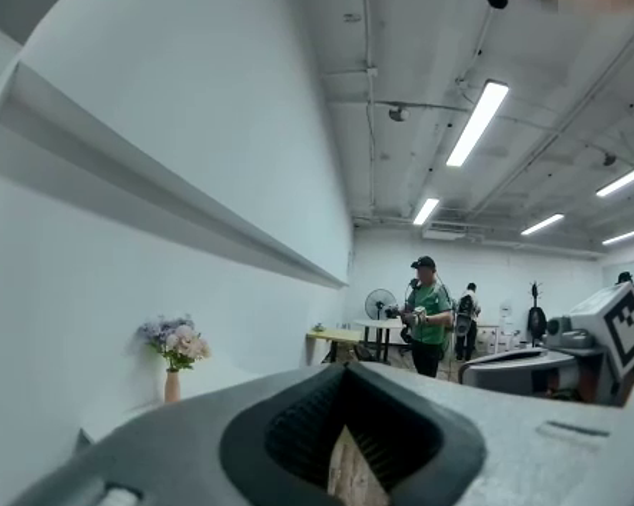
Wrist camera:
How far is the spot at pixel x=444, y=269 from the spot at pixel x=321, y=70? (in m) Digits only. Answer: 4.57
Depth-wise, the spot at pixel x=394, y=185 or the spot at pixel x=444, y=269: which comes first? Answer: spot at pixel x=394, y=185
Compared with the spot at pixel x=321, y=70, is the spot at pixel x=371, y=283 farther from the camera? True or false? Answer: True
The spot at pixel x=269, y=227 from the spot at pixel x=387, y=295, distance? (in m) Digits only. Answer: 4.08
